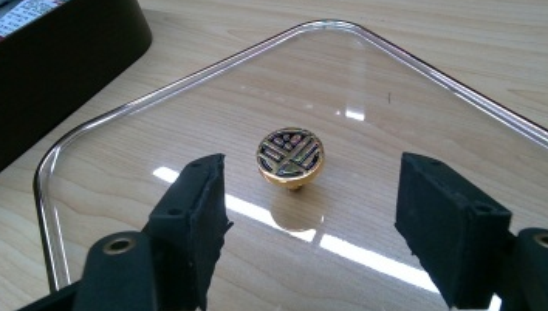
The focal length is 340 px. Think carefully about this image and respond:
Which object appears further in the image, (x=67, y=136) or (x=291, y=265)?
(x=67, y=136)

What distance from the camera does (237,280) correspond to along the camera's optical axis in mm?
155

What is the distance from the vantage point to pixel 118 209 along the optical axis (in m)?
0.189

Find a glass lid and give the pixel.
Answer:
[420, 107]

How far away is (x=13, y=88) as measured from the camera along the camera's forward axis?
21.1cm

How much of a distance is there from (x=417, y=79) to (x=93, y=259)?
0.219 m

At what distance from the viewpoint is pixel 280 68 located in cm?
25.1

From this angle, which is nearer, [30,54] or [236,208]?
[236,208]

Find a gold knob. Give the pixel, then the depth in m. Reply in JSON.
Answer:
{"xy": [290, 153], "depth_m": 0.161}

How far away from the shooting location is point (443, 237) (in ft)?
0.251

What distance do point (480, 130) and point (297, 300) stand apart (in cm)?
14.1

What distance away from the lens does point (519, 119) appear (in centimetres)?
19.0

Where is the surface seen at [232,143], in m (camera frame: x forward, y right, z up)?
(0.210, -0.025, 0.008)

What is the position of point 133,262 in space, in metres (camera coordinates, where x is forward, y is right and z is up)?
(0.062, -0.026, -0.020)

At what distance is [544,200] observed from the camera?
0.520 ft

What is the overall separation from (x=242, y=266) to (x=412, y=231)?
0.299 ft

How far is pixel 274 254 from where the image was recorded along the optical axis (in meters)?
0.160

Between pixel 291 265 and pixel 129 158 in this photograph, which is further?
pixel 129 158

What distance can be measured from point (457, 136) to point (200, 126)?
0.516ft
